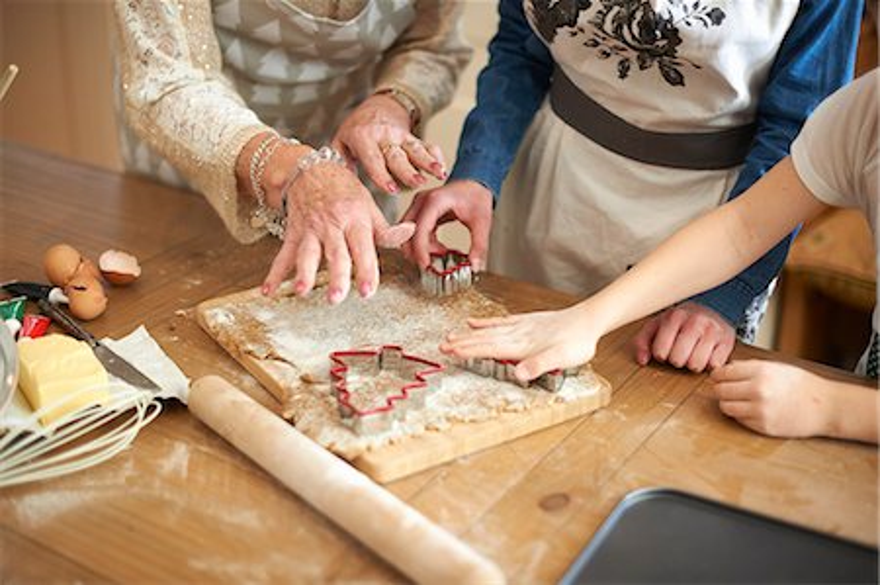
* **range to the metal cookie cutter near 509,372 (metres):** 1.31
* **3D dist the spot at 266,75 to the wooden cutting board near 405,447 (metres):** 0.60
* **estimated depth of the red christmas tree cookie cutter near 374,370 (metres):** 1.32
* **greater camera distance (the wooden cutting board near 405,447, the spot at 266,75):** spot at 266,75
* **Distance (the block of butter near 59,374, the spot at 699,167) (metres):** 0.67
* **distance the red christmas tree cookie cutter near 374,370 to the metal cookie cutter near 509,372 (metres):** 0.11
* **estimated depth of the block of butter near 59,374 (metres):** 1.25
